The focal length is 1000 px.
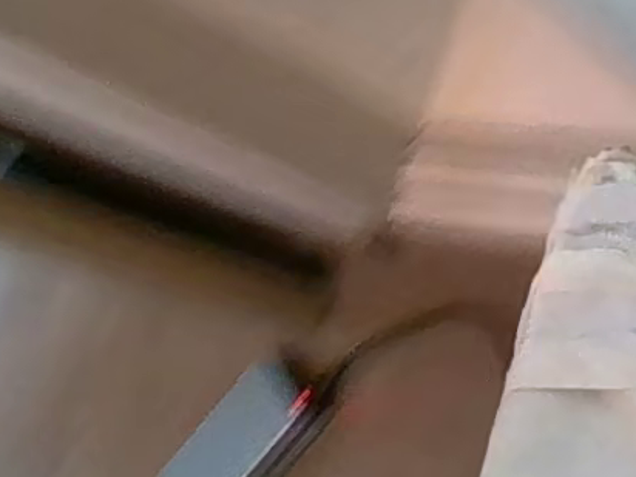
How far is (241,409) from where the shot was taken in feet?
3.810

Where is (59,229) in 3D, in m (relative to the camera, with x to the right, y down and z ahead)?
(-0.219, -0.008, 0.946)

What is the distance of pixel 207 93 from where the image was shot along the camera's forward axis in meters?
0.902

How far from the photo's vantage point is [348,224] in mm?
1085

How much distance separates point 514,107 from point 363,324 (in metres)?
0.314

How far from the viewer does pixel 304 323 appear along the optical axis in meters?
1.162

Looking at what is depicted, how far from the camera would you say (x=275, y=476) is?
116.0 centimetres

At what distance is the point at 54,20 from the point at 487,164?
41.8 cm

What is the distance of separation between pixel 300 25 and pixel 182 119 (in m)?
0.143

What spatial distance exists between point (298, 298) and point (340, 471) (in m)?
0.197

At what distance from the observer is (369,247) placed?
1.168m

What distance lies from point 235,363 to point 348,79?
0.437 metres

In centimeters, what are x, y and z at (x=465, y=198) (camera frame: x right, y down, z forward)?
(15.1, -4.1, 101.0)

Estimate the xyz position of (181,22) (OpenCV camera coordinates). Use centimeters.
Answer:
(-10.9, -18.1, 88.1)

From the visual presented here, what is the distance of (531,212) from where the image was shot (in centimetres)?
94.4

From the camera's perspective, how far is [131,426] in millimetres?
1379

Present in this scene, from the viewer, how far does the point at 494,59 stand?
102.5 cm
